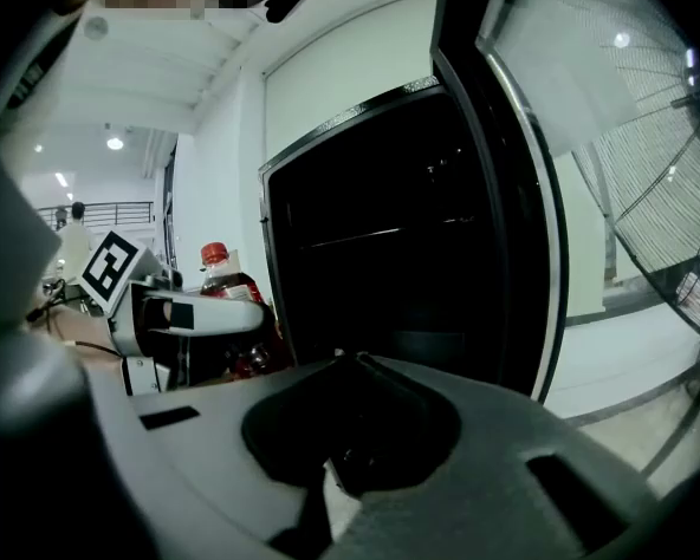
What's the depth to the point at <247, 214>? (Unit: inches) About 39.9in.
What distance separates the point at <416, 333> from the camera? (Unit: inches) About 19.1in.
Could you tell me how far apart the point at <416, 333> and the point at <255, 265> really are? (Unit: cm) About 101.3cm.
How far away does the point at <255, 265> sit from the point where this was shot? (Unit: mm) About 1068mm.
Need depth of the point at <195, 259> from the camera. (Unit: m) About 1.599m.
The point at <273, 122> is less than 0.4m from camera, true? No.
